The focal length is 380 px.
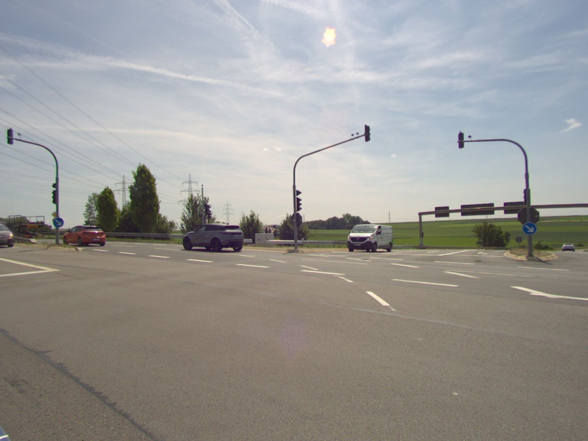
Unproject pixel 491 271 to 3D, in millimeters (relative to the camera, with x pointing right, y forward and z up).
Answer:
(6826, 13622, -1713)

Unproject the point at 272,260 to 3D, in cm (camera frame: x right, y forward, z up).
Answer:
(-102, 1702, -175)

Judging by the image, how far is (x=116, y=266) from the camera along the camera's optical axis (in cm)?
1333

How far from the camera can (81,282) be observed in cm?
957

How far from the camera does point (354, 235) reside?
2618 centimetres

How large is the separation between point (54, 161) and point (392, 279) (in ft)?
69.1

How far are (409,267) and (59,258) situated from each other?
15.2 m

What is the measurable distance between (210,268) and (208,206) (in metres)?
30.6

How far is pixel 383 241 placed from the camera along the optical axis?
2712 cm

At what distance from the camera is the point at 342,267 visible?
1388 cm

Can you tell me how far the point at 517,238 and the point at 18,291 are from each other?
38.7m

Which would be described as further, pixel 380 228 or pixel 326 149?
pixel 380 228

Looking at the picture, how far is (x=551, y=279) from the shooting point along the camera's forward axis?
438 inches

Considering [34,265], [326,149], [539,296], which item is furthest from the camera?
[326,149]

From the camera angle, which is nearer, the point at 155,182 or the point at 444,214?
the point at 155,182

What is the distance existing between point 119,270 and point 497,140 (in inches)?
743

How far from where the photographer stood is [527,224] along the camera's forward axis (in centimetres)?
1929

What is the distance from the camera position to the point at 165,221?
72840mm

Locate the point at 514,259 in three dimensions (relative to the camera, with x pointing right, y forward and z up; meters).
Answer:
(11.07, 19.86, -1.92)

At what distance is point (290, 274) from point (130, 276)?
184 inches

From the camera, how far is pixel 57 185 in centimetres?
2179

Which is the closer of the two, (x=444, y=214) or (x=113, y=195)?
(x=113, y=195)

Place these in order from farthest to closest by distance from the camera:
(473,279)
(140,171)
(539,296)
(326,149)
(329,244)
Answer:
(140,171) → (329,244) → (326,149) → (473,279) → (539,296)
